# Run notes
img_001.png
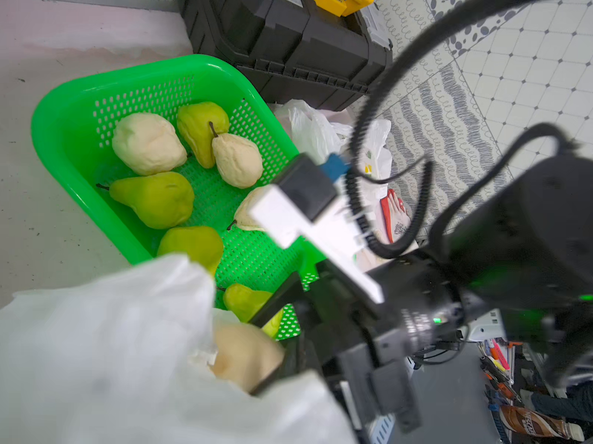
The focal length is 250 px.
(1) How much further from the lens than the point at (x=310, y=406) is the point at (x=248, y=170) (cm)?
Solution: The point at (x=248, y=170) sits 30 cm further back.
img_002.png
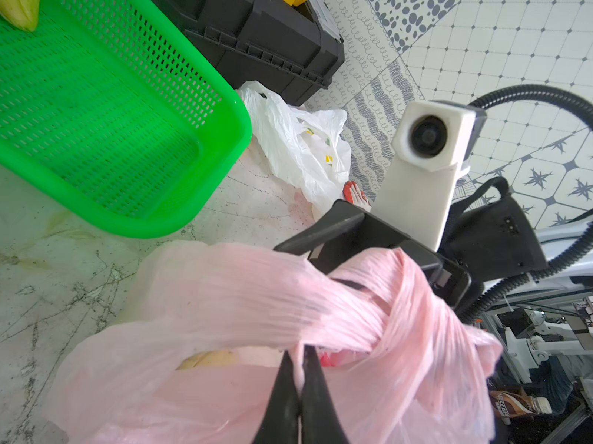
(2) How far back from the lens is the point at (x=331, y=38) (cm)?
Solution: Depth: 53 cm.
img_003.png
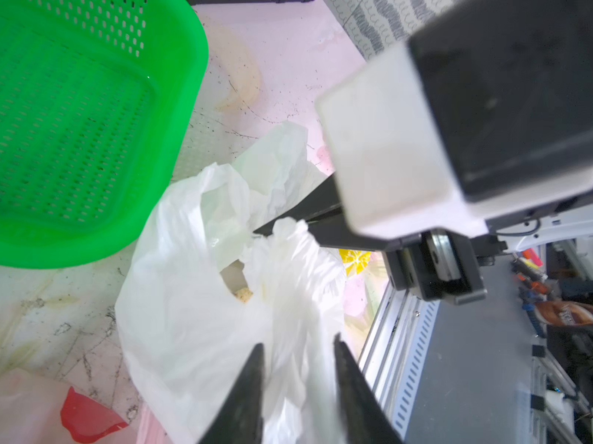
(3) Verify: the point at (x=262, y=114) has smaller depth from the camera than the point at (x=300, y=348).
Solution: no
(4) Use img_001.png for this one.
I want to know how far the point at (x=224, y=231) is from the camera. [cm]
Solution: Around 39 cm.
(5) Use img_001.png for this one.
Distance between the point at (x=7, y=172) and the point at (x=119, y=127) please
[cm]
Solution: Somewhere around 12 cm.
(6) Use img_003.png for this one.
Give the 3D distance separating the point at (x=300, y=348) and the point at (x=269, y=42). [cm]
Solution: That's roughly 48 cm.
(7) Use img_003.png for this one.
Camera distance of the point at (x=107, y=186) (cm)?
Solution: The depth is 26 cm.
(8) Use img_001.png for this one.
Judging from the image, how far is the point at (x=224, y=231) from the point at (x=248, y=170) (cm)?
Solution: About 10 cm apart.
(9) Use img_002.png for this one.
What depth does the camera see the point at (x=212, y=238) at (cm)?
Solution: The point at (x=212, y=238) sits about 37 cm away.
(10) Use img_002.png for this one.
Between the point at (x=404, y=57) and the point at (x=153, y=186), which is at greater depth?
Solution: The more distant is the point at (x=404, y=57).
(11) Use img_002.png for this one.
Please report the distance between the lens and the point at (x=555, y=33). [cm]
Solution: Looks like 47 cm.
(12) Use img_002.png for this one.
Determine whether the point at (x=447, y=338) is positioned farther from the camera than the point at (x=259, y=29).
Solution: no
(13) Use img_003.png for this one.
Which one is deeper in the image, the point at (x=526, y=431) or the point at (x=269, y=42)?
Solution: The point at (x=526, y=431) is deeper.
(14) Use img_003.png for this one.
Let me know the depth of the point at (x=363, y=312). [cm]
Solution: 41 cm or so.
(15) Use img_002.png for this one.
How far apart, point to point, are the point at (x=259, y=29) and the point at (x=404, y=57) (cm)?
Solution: Estimated: 40 cm.
